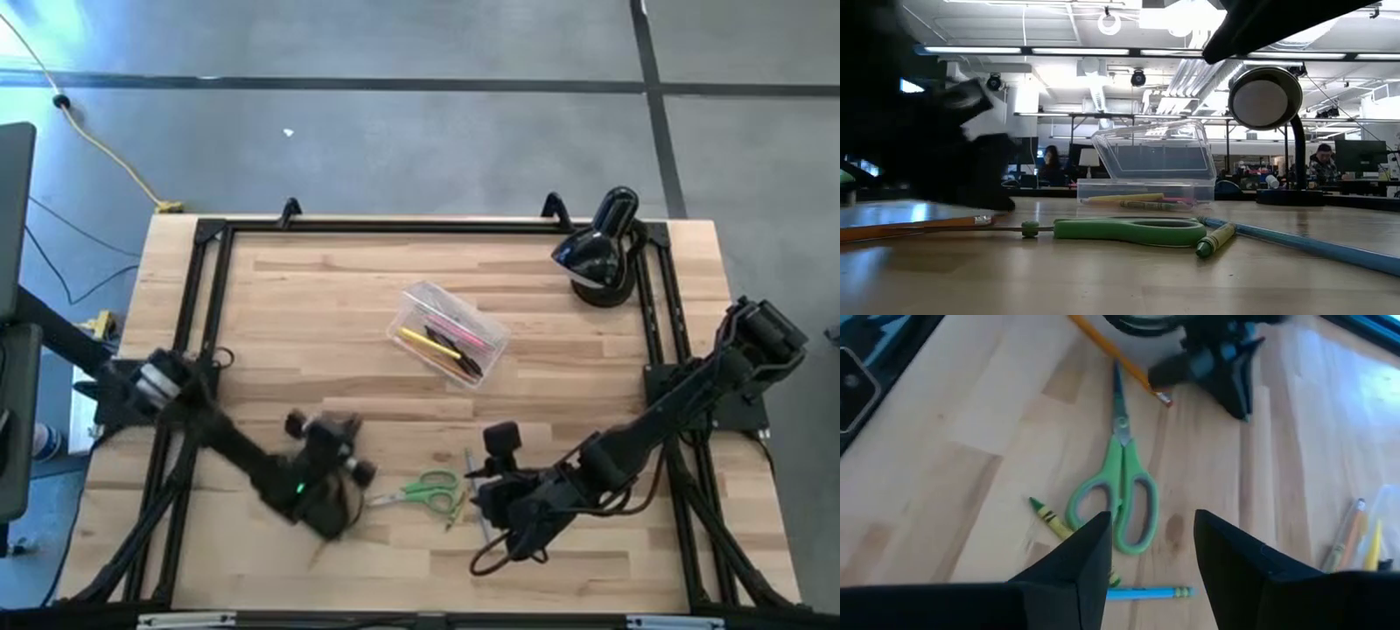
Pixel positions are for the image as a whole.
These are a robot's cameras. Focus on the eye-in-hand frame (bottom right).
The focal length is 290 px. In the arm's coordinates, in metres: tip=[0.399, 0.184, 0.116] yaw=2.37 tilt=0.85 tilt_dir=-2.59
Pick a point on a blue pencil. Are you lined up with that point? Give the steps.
Blue pencil: at (1145, 594)
Spot straight below the gripper: (1097, 565)
Offset right in the image ≈ 0.039 m
Offset up in the image ≈ -0.020 m
Image right, in the arm's axes = (cos(yaw), sin(yaw)) = (cos(2.37), sin(2.37)) = (-0.717, 0.697)
Image up, in the arm's axes = (-sin(yaw), cos(yaw)) = (-0.697, -0.717)
Move = offset right × image right + offset up × image up = 0.039 × (-0.717, 0.697) + (-0.020) × (-0.697, -0.717) = (-0.014, 0.042) m
Target = tip + move = (0.399, 0.184) + (-0.014, 0.042) = (0.385, 0.226) m
Distance to move = √((-0.014)² + 0.042²) = 0.044 m
Lined up (within 0.02 m)? 0.044 ≥ 0.02, so no
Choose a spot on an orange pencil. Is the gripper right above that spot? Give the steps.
Orange pencil: at (1119, 359)
Spot straight below the gripper: (1097, 565)
Offset right in the image ≈ 0.011 m
Offset up in the image ≈ 0.206 m
Image right, in the arm's axes = (cos(yaw), sin(yaw)) = (cos(2.37), sin(2.37)) = (-0.717, 0.697)
Image up, in the arm's axes = (-sin(yaw), cos(yaw)) = (-0.697, -0.717)
Move = offset right × image right + offset up × image up = 0.011 × (-0.717, 0.697) + 0.206 × (-0.697, -0.717) = (-0.151, -0.140) m
Target = tip + move = (0.399, 0.184) + (-0.151, -0.140) = (0.248, 0.044) m
Distance to move = √((-0.151)² + (-0.140)²) = 0.206 m
Lined up (within 0.02 m)? 0.206 ≥ 0.02, so no
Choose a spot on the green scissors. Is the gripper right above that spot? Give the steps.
Green scissors: at (1120, 485)
Spot straight below the gripper: (1097, 565)
Offset right in the image ≈ 0.016 m
Offset up in the image ≈ 0.064 m
Image right, in the arm's axes = (cos(yaw), sin(yaw)) = (cos(2.37), sin(2.37)) = (-0.717, 0.697)
Image up, in the arm's axes = (-sin(yaw), cos(yaw)) = (-0.697, -0.717)
Move = offset right × image right + offset up × image up = 0.016 × (-0.717, 0.697) + 0.064 × (-0.697, -0.717) = (-0.056, -0.035) m
Target = tip + move = (0.399, 0.184) + (-0.056, -0.035) = (0.343, 0.149) m
Distance to move = √((-0.056)² + (-0.035)²) = 0.066 m
Lined up (within 0.02 m)? 0.066 ≥ 0.02, so no
